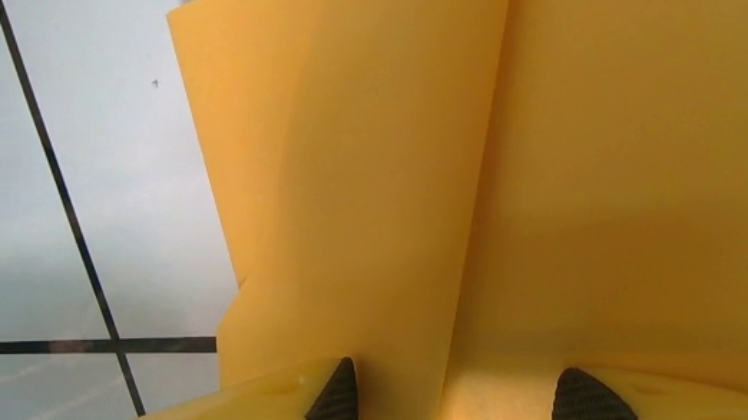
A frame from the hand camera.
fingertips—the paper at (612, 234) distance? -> About 3.9 centimetres
